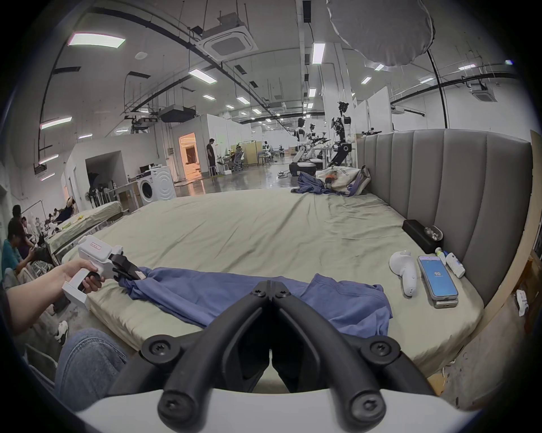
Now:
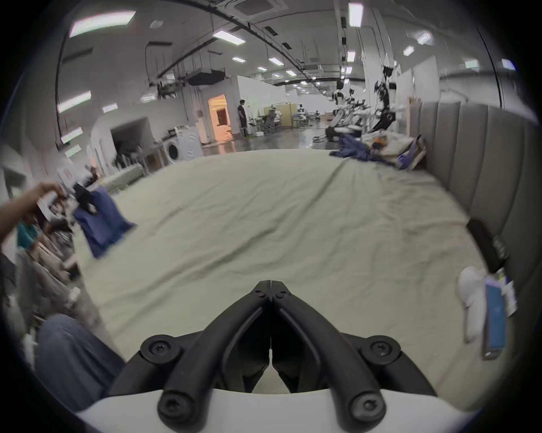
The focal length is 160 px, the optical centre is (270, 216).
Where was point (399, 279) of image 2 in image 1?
[339, 267]
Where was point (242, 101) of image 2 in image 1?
[211, 139]
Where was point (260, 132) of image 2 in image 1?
[228, 170]
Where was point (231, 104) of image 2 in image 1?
[200, 142]
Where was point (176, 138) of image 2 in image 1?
[150, 176]
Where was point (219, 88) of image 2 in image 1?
[189, 126]
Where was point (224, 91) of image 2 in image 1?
[194, 129]
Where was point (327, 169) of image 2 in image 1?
[289, 204]
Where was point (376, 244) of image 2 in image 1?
[322, 250]
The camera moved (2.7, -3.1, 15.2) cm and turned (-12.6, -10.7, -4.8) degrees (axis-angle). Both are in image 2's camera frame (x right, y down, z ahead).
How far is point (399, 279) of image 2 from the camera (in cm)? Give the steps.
Same point in image 1: (339, 267)
Lens distortion: too large to triangulate
Depth ≈ 17.1 cm
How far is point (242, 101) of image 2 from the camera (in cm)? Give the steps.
Same point in image 1: (211, 139)
Lens distortion: too large to triangulate
Depth ≈ 550.8 cm
